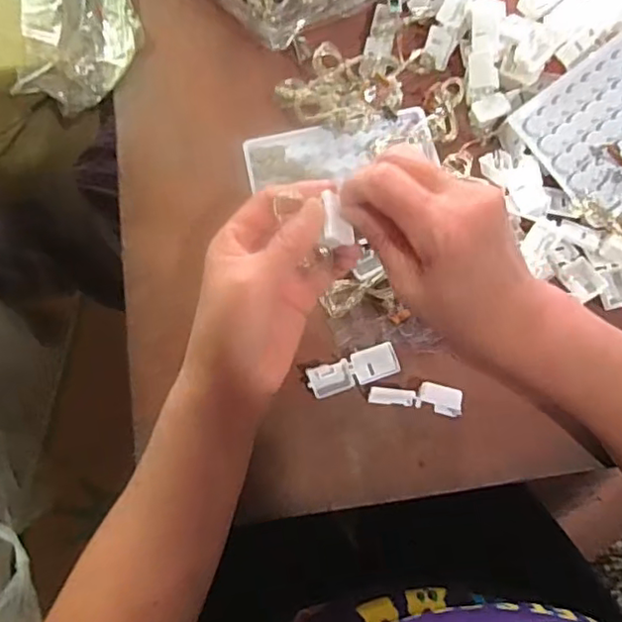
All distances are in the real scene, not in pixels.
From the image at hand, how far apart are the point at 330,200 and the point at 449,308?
8.3cm

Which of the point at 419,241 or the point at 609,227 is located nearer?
the point at 419,241

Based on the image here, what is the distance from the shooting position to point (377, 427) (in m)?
0.380

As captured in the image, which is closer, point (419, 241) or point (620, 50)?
point (419, 241)

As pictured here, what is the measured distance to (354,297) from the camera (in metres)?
0.398

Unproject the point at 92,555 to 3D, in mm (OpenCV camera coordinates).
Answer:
(-115, 129, 325)

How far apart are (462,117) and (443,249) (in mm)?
197

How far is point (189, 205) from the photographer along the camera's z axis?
42.5 centimetres

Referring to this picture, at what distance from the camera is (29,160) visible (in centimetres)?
53.5

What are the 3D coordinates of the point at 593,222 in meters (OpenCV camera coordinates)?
(0.184, -0.058, 0.400)

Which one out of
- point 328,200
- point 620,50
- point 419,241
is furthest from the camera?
point 620,50

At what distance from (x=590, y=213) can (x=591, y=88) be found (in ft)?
0.279

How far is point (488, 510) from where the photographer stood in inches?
23.92

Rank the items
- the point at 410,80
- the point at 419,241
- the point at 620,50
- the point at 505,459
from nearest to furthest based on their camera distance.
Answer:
the point at 419,241 → the point at 505,459 → the point at 620,50 → the point at 410,80

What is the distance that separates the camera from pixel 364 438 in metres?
0.378

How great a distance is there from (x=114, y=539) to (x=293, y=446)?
0.113 metres

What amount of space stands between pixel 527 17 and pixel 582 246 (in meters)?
0.166

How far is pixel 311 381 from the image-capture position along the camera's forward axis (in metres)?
0.379

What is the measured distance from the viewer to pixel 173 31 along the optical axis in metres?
0.474

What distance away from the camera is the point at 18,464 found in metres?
0.642

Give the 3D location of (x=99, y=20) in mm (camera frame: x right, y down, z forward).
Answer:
(-164, -226, 479)

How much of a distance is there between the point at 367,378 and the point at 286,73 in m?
0.236

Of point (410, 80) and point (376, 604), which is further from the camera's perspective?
point (410, 80)
